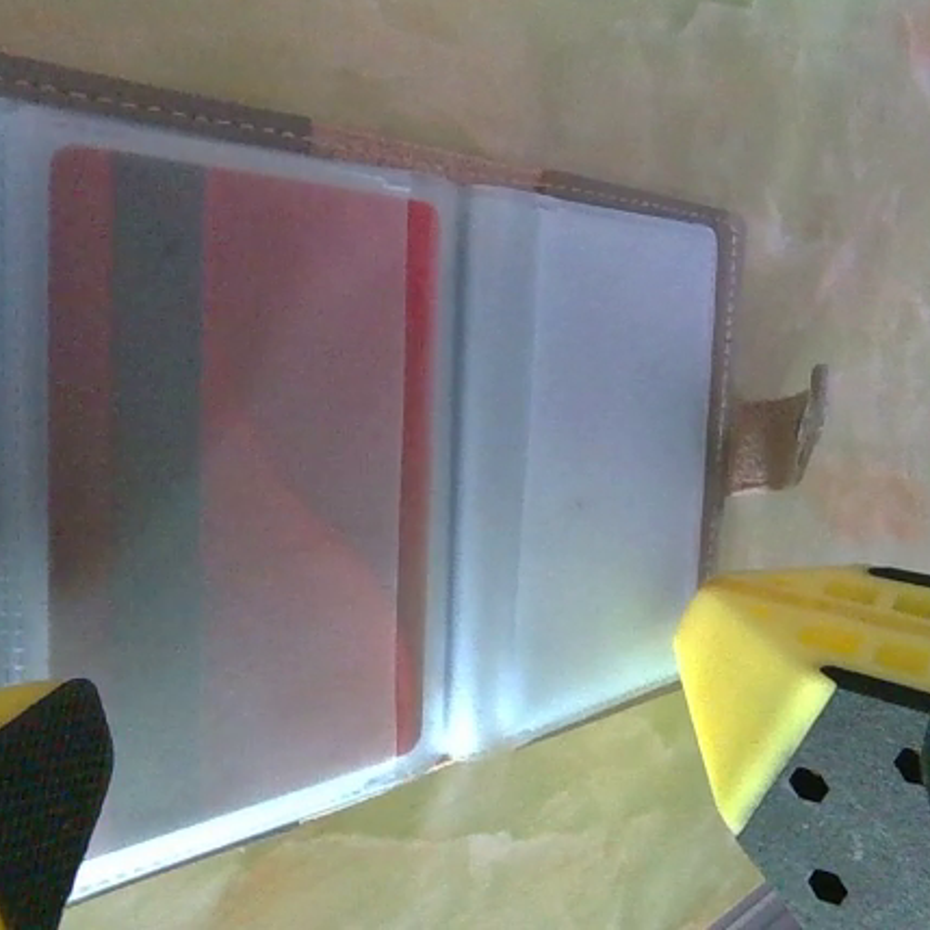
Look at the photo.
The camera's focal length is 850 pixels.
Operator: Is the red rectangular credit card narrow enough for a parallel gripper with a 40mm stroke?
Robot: no
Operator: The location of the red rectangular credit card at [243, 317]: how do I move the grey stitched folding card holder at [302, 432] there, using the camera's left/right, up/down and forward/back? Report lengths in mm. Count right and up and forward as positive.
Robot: -6, 15, -7
